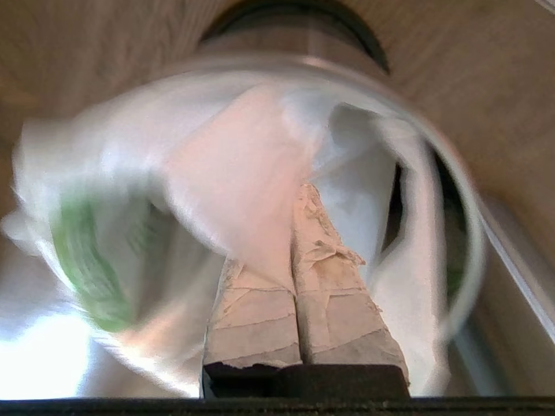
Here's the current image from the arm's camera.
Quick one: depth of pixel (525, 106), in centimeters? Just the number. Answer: 44.5
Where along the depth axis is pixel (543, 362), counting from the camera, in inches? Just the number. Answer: 13.7
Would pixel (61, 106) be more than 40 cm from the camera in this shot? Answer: yes
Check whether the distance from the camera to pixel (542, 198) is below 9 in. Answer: no
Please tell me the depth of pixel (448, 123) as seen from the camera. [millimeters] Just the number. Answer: 463
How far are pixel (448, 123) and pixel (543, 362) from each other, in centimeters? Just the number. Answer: 26.7
